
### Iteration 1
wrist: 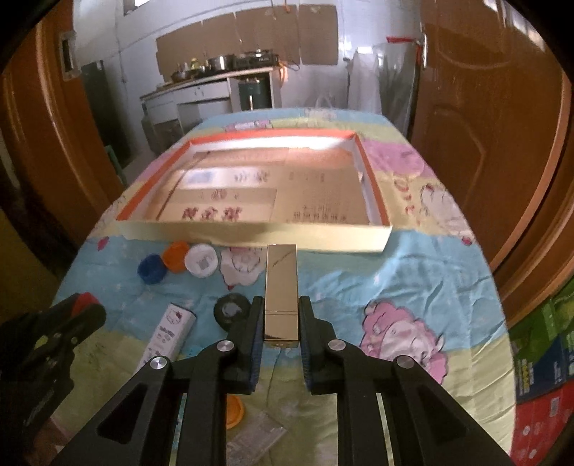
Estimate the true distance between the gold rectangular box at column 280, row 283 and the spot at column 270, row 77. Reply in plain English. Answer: A string stretched from the gold rectangular box at column 280, row 283 to the spot at column 270, row 77 would measure 1670 millimeters.
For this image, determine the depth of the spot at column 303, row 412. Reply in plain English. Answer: The depth of the spot at column 303, row 412 is 111 millimeters.
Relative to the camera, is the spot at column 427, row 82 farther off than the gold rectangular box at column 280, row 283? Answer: yes

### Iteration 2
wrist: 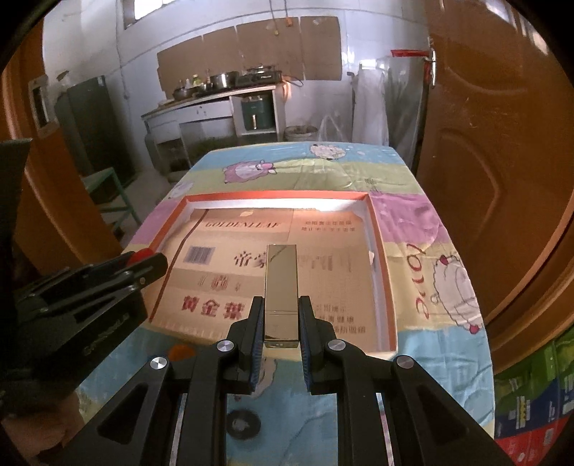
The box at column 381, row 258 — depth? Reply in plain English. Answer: Measured from the camera, the box at column 381, row 258 is 228 millimeters away.
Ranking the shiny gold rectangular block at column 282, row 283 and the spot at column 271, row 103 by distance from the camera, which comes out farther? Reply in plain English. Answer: Of the shiny gold rectangular block at column 282, row 283 and the spot at column 271, row 103, the one sitting further away is the spot at column 271, row 103.
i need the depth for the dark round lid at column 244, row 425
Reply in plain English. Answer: Seen from the camera, the dark round lid at column 244, row 425 lies at a depth of 134 millimeters.
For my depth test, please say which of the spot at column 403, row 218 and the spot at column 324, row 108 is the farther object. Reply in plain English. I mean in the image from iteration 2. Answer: Between the spot at column 403, row 218 and the spot at column 324, row 108, the one lying at greater depth is the spot at column 324, row 108.
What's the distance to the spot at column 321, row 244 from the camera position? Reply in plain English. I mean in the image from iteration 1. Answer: Relative to the camera, the spot at column 321, row 244 sits at a depth of 191 millimeters.

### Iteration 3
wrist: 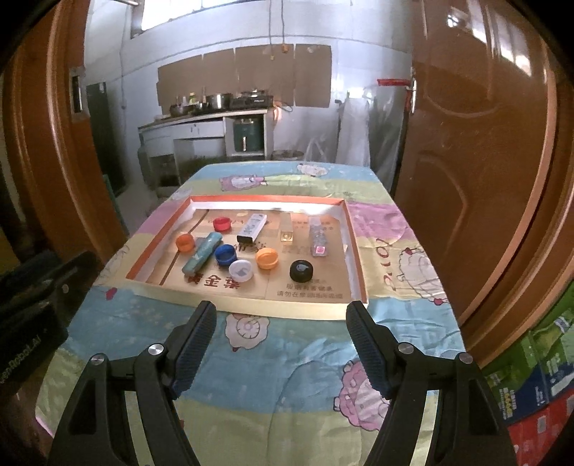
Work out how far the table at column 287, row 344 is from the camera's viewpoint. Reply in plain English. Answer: Along the camera's viewing axis, the table at column 287, row 344 is 208 millimeters out.
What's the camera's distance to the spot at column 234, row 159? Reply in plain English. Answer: The distance between the lens and the spot at column 234, row 159 is 1731 millimeters.
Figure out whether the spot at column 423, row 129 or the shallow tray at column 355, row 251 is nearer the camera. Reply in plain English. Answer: Between the shallow tray at column 355, row 251 and the spot at column 423, row 129, the one that comes first in depth is the shallow tray at column 355, row 251.
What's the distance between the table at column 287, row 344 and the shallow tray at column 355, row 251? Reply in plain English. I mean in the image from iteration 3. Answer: The shallow tray at column 355, row 251 lies at a distance from the table at column 287, row 344 of about 148 millimeters.
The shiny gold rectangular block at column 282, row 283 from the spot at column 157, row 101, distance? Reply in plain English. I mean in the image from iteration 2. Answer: The distance of the shiny gold rectangular block at column 282, row 283 from the spot at column 157, row 101 is about 2635 millimeters.
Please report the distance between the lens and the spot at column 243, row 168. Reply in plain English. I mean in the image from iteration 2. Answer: From the lens, the spot at column 243, row 168 is about 472 millimeters away.
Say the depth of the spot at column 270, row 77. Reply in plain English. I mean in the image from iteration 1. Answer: The range from the camera to the spot at column 270, row 77 is 1254 millimeters.
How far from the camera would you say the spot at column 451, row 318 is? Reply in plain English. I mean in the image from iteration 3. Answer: The distance from the camera to the spot at column 451, row 318 is 215 millimeters.
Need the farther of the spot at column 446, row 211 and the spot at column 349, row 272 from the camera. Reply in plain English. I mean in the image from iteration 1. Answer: Comparing the spot at column 349, row 272 and the spot at column 446, row 211, the more distant object is the spot at column 446, row 211.
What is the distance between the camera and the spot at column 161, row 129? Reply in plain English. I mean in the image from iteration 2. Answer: The spot at column 161, row 129 sits 1529 millimeters from the camera.
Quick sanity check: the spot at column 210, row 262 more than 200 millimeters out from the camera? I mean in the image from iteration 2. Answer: yes
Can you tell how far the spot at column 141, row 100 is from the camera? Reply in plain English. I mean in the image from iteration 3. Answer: The spot at column 141, row 100 lies at roughly 1728 millimeters from the camera.
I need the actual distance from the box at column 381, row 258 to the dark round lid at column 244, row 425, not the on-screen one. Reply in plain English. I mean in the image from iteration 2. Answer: As the crow flies, the box at column 381, row 258 to the dark round lid at column 244, row 425 is 213 millimeters.
